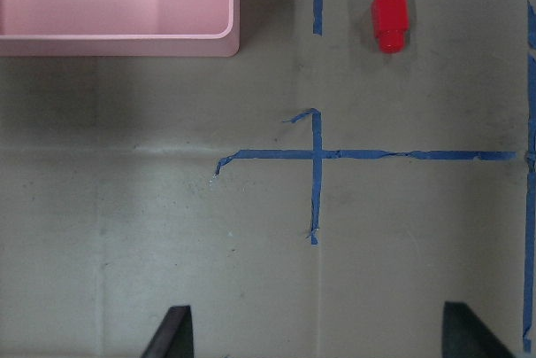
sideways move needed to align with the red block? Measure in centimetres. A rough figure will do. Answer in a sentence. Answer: The arm's lateral step to align the jaws with the red block is 10 cm to the right.
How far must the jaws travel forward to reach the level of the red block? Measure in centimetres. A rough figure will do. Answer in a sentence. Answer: Along the gripper's pointing direction, the red block lies ahead of the fingertips by 29 cm.
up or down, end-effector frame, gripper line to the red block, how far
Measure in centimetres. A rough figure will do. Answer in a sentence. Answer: In the eye-in-hand camera, the up/down gap between the gripper's aim and the red block is 18 cm up.
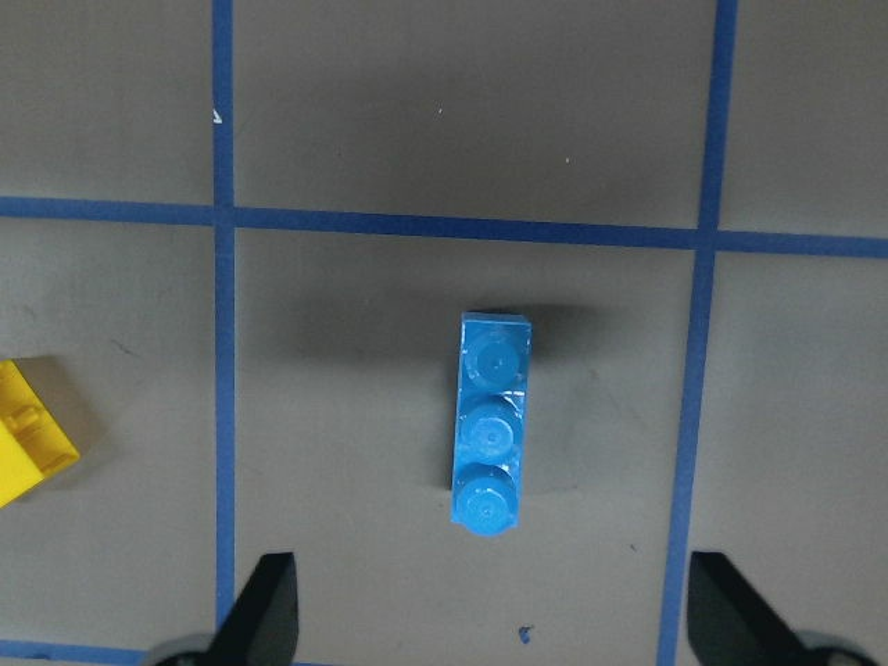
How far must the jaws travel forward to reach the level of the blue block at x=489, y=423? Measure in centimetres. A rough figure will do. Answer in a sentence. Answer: Along the gripper's pointing direction, the blue block at x=489, y=423 lies ahead of the fingertips by 11 cm.
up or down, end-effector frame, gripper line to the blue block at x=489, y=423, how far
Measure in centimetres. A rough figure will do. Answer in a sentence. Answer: In the eye-in-hand camera, the up/down gap between the gripper's aim and the blue block at x=489, y=423 is 1 cm up.
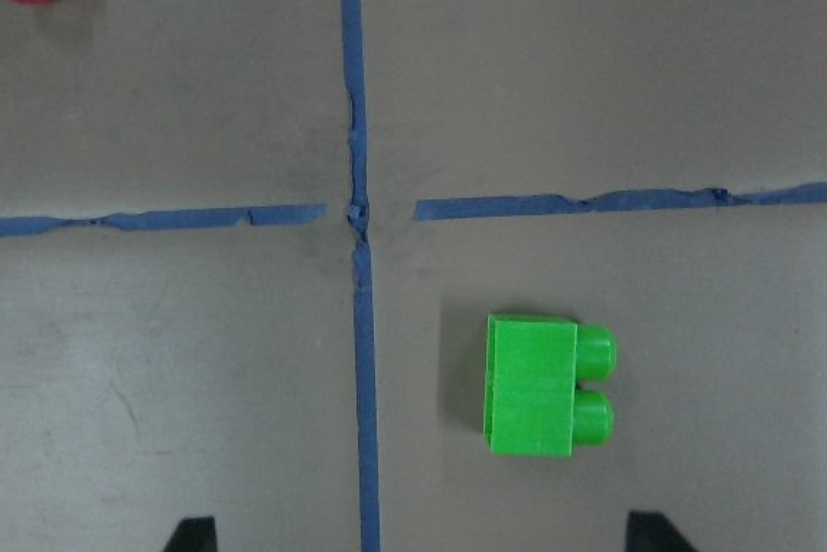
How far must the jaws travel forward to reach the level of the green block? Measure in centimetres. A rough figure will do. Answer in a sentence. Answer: Along the gripper's pointing direction, the green block lies ahead of the fingertips by 15 cm.
